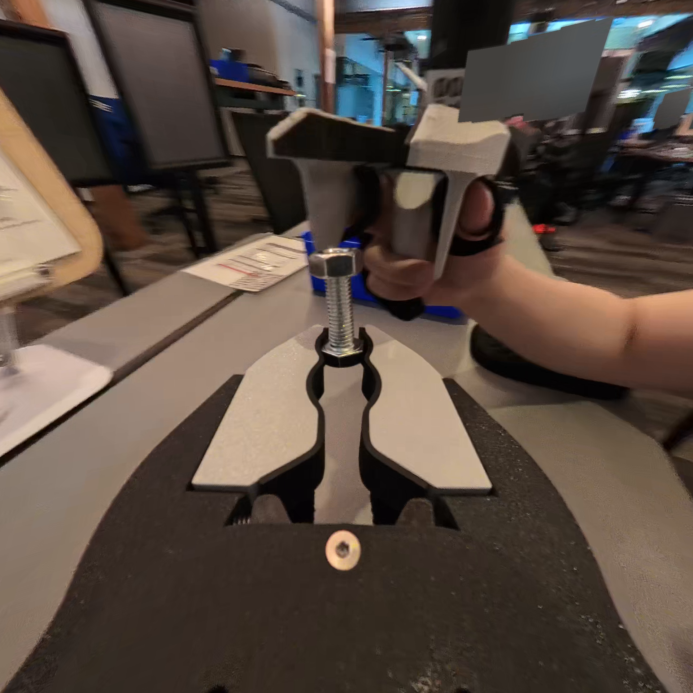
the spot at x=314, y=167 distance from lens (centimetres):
12.6
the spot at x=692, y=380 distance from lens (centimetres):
26.6
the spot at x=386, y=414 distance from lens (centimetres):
8.2
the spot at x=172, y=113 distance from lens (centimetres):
70.3
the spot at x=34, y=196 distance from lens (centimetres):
26.6
